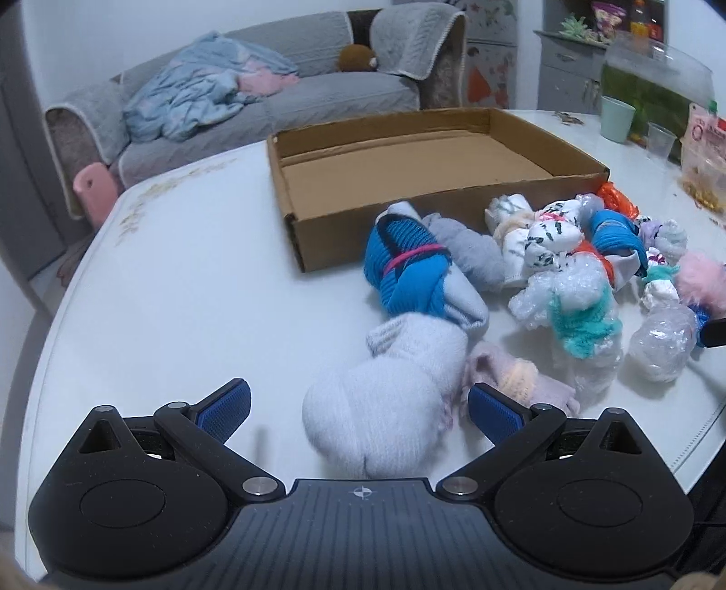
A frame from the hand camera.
### What depth does the camera see the spot at (x=358, y=308) at? Report lengths in centimeters. Just the number.
22.4

### What depth does the camera see the spot at (x=399, y=107) at? Report lengths in centimeters. Just the number.
112.7

### What depth does the camera see the spot at (x=328, y=149) at? Report lengths in centimeters. Just the number.
40.6

### What depth does the camera see the spot at (x=470, y=244) at? Report lengths in centimeters. Just the number.
20.8

